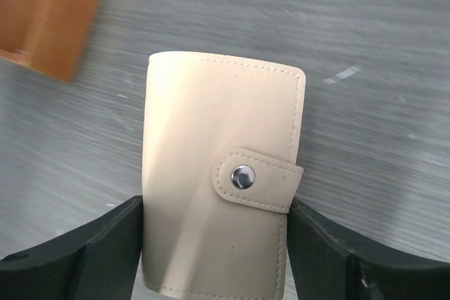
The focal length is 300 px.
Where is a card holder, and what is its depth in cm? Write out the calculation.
Position in the image: (223, 105)
Edge pixels: (142, 175), (298, 183)
Size in pixels = sqrt((298 - 142)^2 + (183 - 175)^2) = 156 px
Real size ≈ 6.6 cm
Depth = focal length * real size / size in pixels = 300 * 6.6 / 156 = 12.7 cm
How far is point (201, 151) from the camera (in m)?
0.121
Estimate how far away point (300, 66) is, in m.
0.218
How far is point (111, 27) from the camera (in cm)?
29.0
